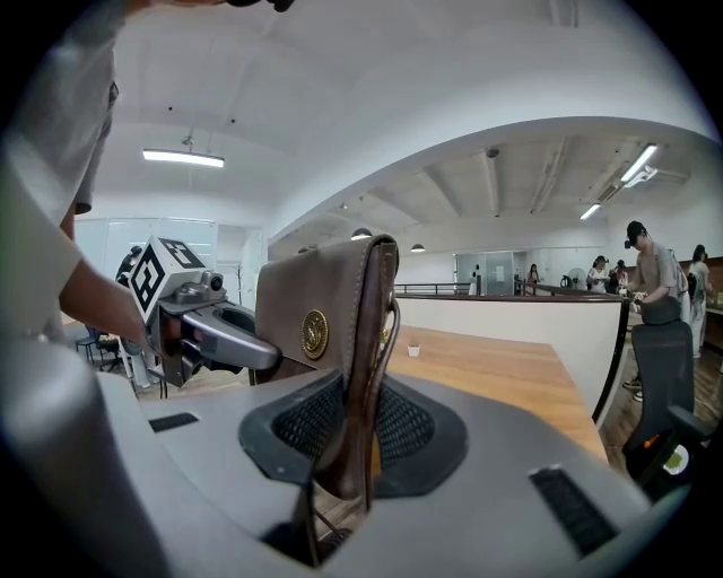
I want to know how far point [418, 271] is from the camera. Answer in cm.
657.4 centimetres
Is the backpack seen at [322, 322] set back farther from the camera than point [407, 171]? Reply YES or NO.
NO
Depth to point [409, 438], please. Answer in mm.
62 millimetres
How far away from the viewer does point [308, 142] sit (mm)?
2325 millimetres
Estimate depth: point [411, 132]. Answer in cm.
119.0 centimetres
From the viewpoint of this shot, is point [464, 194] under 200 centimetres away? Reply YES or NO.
NO
